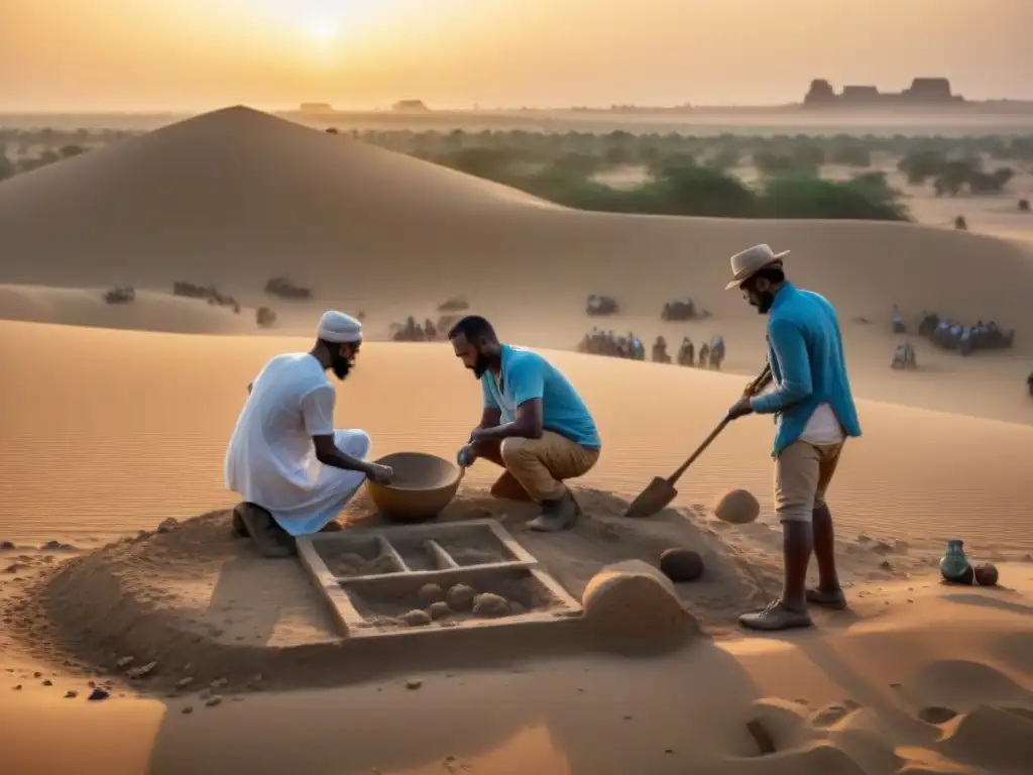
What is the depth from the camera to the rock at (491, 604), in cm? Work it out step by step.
Edge pixels: (472, 604), (510, 606)
Actual span parallel to the image plane ≈ 17.4 cm
Span in the image = √((510 - 472)² + (606 - 604)²) = 38 px
Focal length ≈ 1330 px
Depth = focal length · actual span / span in the image = 1330 · 17.4 / 38 = 609.0 cm
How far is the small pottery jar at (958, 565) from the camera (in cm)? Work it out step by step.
Edge pixels: (956, 539), (957, 583)
Actual span parallel to the image plane ≈ 23.0 cm
Span in the image = √((957 - 956)² + (583 - 539)²) = 44 px
Depth = focal length · actual span / span in the image = 1330 · 23.0 / 44 = 695.2 cm
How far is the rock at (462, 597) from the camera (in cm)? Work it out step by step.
Edge pixels: (446, 594), (476, 594)
Actual span parallel to the image plane ≈ 14.2 cm
Span in the image = 476 - 446 = 30 px
Depth = focal length · actual span / span in the image = 1330 · 14.2 / 30 = 629.5 cm
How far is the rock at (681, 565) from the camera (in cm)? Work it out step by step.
Edge pixels: (659, 565), (704, 565)
Actual span parallel to the image plane ≈ 23.4 cm
Span in the image = 704 - 659 = 45 px
Depth = focal length · actual span / span in the image = 1330 · 23.4 / 45 = 691.6 cm
